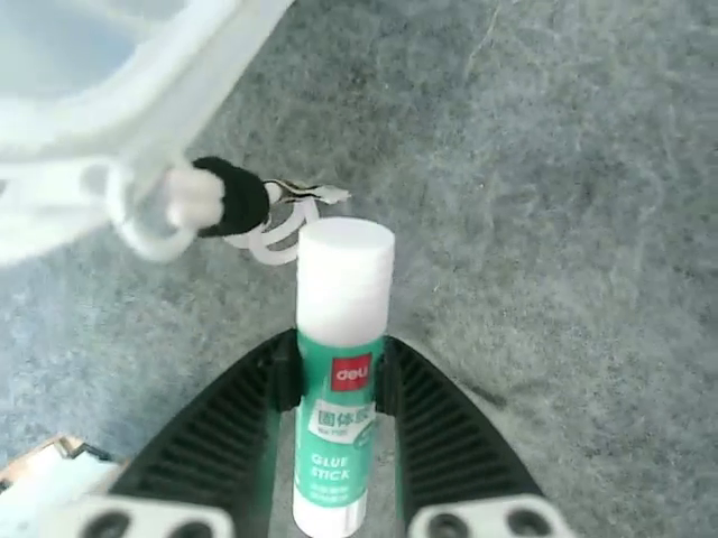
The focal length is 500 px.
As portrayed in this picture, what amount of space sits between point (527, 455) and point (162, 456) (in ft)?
0.709

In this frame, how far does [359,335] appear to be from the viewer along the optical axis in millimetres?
118

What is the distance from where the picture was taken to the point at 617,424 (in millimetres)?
252

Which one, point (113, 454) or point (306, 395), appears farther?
point (113, 454)

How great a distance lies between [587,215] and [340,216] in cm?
11.8

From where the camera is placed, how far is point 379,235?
0.388 ft

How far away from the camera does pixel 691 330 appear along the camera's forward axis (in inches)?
9.55

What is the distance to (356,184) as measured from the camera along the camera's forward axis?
0.815ft

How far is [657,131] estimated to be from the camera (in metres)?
0.232

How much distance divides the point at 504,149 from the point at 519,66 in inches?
1.50

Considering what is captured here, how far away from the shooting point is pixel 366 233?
0.119 m

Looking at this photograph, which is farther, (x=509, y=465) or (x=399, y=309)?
(x=399, y=309)

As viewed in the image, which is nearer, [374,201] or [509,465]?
[509,465]

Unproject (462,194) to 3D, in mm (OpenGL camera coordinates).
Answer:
(45, 36, -244)

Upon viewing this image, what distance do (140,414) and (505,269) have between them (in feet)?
0.680

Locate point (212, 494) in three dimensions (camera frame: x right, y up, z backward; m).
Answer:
(-0.025, -0.036, -0.081)

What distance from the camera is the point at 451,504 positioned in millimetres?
81

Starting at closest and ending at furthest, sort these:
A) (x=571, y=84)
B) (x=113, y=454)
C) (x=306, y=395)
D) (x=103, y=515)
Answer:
(x=103, y=515) → (x=306, y=395) → (x=571, y=84) → (x=113, y=454)

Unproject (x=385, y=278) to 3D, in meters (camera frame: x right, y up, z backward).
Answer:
(0.004, -0.002, -0.117)

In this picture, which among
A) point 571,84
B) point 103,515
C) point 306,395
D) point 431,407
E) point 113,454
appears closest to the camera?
point 103,515

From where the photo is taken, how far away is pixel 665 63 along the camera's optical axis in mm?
229

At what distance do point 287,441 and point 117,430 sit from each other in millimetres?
95
